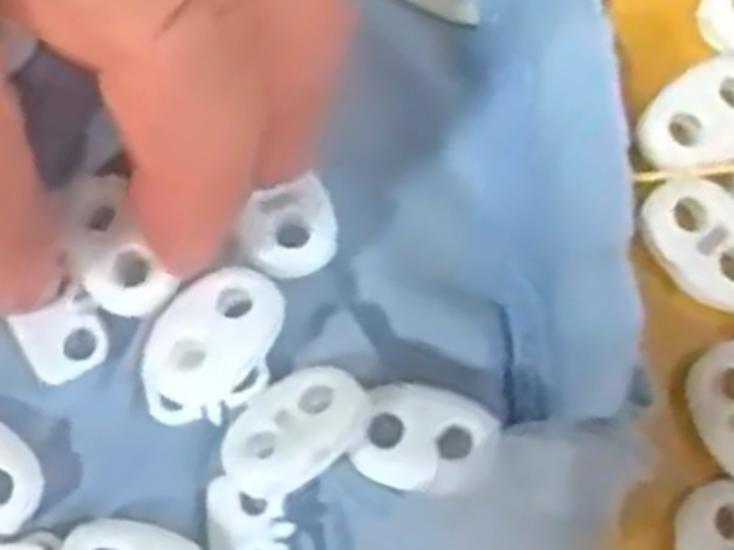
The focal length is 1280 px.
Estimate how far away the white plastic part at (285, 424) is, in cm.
18.1
